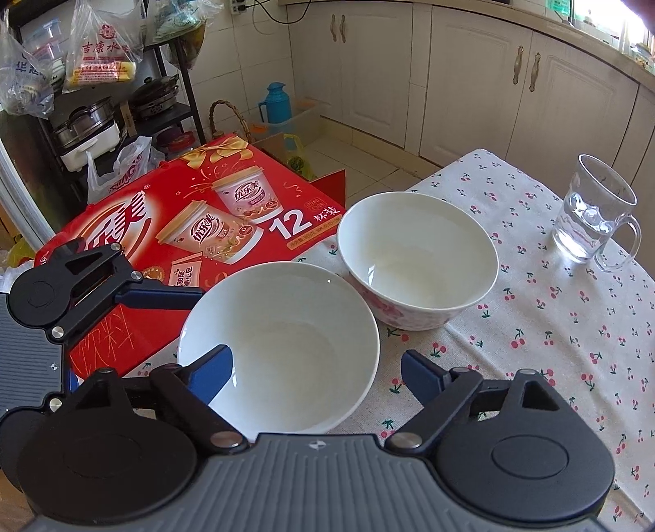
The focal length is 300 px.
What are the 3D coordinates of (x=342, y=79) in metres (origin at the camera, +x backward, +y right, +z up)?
(-1.249, 0.127, 0.981)

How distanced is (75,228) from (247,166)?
30.0 cm

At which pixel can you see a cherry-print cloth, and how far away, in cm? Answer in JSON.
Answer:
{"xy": [573, 327], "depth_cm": 19.8}

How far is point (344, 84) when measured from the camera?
1.26m

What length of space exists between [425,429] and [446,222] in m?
0.19

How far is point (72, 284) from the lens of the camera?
0.13 meters

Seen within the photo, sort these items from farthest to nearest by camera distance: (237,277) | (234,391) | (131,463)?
1. (237,277)
2. (234,391)
3. (131,463)

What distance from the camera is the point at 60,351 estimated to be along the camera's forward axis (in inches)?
4.22

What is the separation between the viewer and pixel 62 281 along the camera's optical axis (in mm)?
128

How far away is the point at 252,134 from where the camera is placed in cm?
128.3

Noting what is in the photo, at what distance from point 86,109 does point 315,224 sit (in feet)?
3.40

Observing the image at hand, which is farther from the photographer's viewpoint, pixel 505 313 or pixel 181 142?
pixel 181 142

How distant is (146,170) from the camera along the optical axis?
0.79 meters

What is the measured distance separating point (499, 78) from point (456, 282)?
0.97m

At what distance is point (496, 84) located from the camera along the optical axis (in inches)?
28.83

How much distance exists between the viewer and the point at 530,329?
20.4cm

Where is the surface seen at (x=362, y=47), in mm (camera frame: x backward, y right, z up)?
(-1032, 201, 1017)

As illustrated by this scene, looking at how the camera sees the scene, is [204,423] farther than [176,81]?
No
